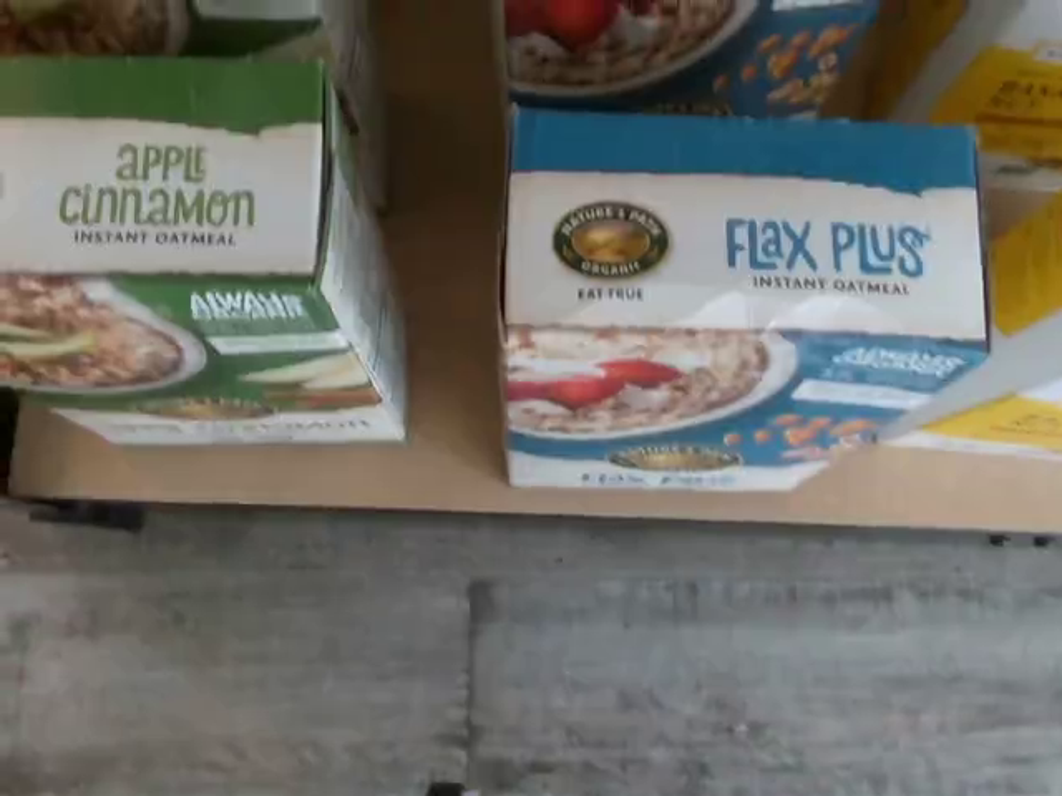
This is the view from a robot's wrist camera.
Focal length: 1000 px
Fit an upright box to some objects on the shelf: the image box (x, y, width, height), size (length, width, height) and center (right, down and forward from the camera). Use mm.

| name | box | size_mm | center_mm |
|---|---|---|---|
| blue oatmeal box | [504, 109, 483, 382] | [121, 82, 207] | [53, -15, 354] |

